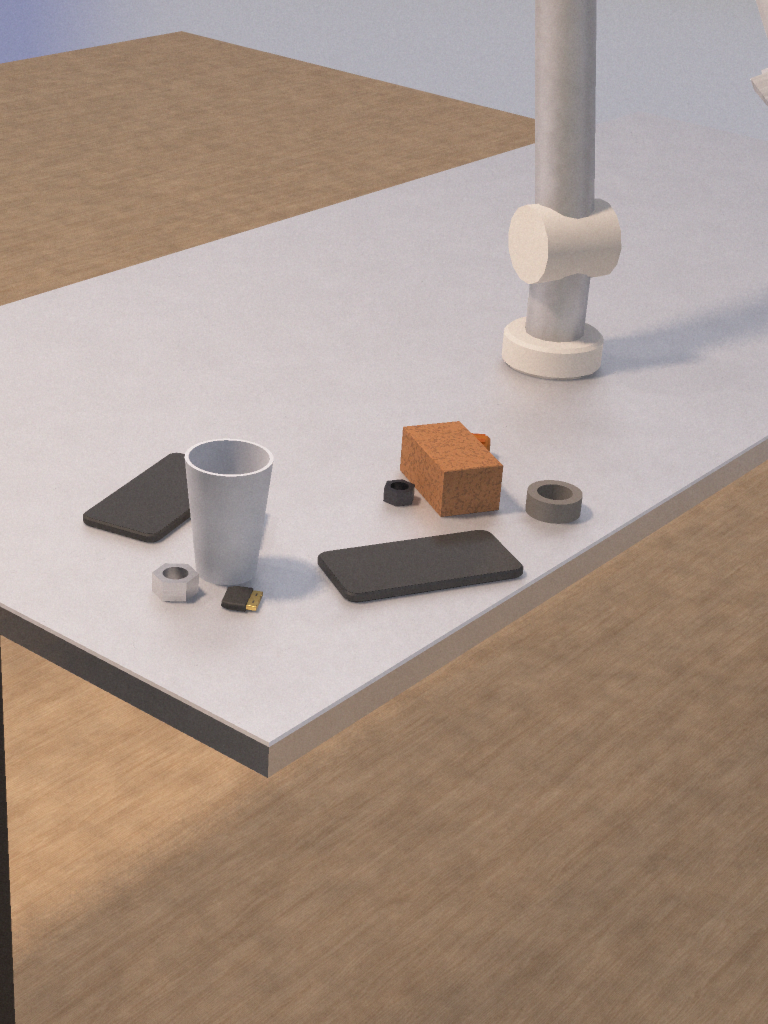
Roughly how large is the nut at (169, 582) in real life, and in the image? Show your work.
Actual span ≈ 3.6 cm
Endpoints: (152, 582), (198, 582)
Span in pixels = 198 - 152 = 46 px
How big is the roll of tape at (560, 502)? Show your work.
Actual span ≈ 4.9 cm
Endpoints: (526, 498), (581, 505)
Span in pixels = √((581 - 526)² + (505 - 498)²) = 55 px
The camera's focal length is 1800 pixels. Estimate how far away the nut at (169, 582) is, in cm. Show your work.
Depth = focal length · actual span / span in pixels = 1800 · 3.6 / 46 = 140.9 cm
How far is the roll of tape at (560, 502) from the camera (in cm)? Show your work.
Depth = focal length · actual span / span in pixels = 1800 · 4.9 / 55 = 160.4 cm
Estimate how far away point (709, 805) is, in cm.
282.2
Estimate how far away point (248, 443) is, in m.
1.454
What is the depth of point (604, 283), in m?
2.175
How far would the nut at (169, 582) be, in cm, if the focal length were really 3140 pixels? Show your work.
Depth = focal length · actual span / span in pixels = 3140 · 3.6 / 46 = 245.7 cm
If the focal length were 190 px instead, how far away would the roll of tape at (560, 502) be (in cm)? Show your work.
Depth = focal length · actual span / span in pixels = 190 · 4.9 / 55 = 16.9 cm
